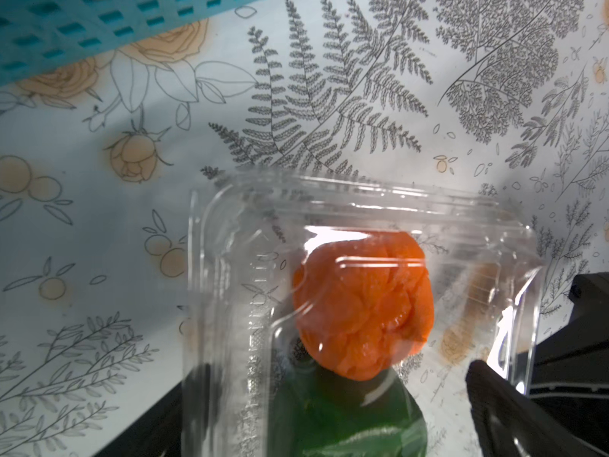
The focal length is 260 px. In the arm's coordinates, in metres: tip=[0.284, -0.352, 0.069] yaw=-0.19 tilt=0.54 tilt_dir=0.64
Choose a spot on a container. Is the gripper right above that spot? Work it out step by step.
Container: pixel (252, 313)
Going straight down, the gripper lands at: (336, 369)
Offset right in the image ≈ -0.027 m
Offset up in the image ≈ 0.010 m
Image right, in the arm's axes = (cos(yaw), sin(yaw)) = (cos(-0.19), sin(-0.19)) = (0.982, -0.189)
Image up, in the arm's axes = (-sin(yaw), cos(yaw)) = (0.189, 0.982)
Move = offset right × image right + offset up × image up = -0.027 × (0.982, -0.189) + 0.010 × (0.189, 0.982) = (-0.025, 0.015) m
New position = tip + move = (0.284, -0.352) + (-0.025, 0.015) = (0.259, -0.337) m
Length of the move = √((-0.025)² + 0.015²) = 0.029 m
Lined up (within 0.02 m)? 0.029 ≥ 0.02, so no
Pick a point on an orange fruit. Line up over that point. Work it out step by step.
Orange fruit: pixel (371, 332)
Going straight down, the gripper lands at: (336, 369)
Offset right in the image ≈ 0.015 m
Offset up in the image ≈ 0.011 m
Image right, in the arm's axes = (cos(yaw), sin(yaw)) = (cos(-0.19), sin(-0.19)) = (0.982, -0.189)
Image up, in the arm's axes = (-sin(yaw), cos(yaw)) = (0.189, 0.982)
Move = offset right × image right + offset up × image up = 0.015 × (0.982, -0.189) + 0.011 × (0.189, 0.982) = (0.017, 0.008) m
New position = tip + move = (0.284, -0.352) + (0.017, 0.008) = (0.301, -0.344) m
Length of the move = √(0.017² + 0.008²) = 0.019 m
Lined up before moving (within 0.02 m)? 0.019 < 0.02, so yes
